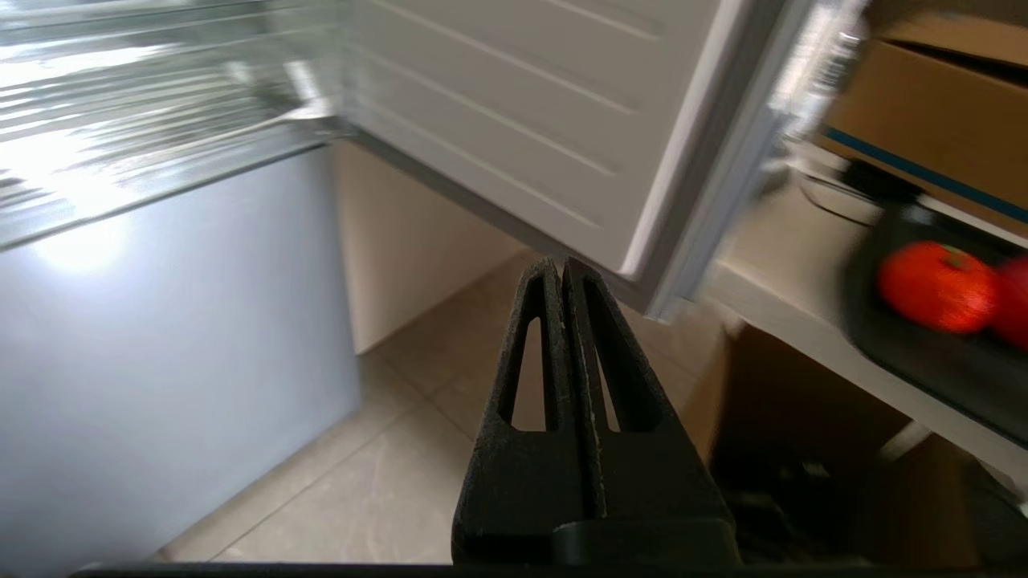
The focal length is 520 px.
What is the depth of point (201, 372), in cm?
81.0
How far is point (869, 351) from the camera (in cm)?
41.0
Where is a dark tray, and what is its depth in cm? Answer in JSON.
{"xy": [968, 370], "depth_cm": 41.1}
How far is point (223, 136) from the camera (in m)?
0.644
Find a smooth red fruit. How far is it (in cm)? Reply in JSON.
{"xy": [936, 283], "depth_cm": 42.7}
